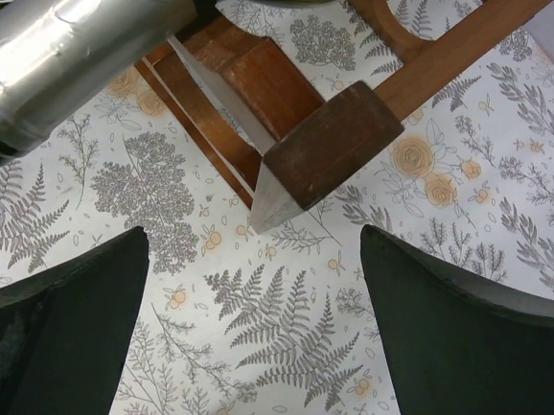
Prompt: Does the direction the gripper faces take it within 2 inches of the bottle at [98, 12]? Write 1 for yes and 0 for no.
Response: 0

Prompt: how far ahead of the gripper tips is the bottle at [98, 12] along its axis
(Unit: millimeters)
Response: 6

